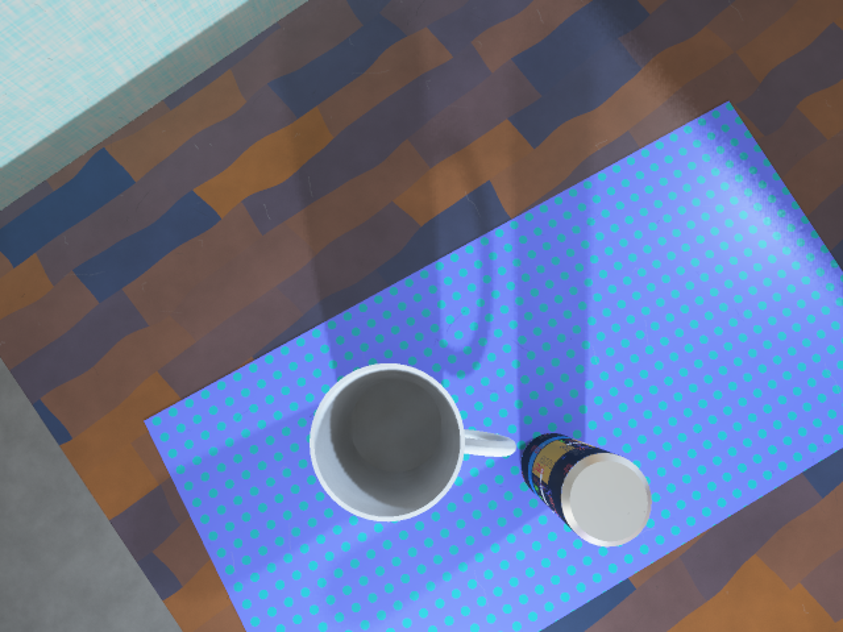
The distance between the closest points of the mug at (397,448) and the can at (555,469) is 0.8 inches.
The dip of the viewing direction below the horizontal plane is 83 deg.
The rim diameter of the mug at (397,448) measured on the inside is 3.5 inches.
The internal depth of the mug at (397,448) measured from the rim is 4.7 inches.
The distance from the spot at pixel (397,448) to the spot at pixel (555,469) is 5.7 inches.
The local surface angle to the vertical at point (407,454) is 90 deg.
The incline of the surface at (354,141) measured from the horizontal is 0 deg.
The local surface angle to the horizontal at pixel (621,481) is 0 deg.
